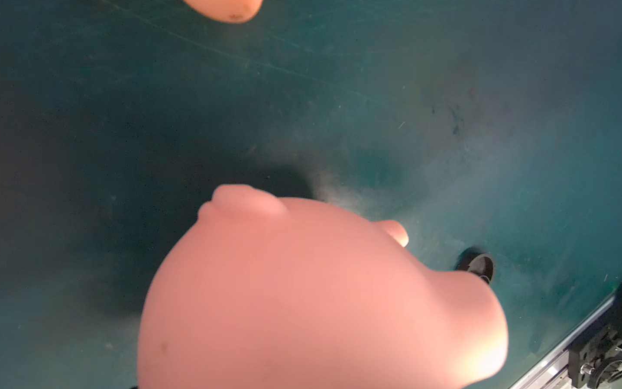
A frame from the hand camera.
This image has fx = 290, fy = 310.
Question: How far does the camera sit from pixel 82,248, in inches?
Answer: 4.4 in

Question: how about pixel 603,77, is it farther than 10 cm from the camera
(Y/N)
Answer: Y

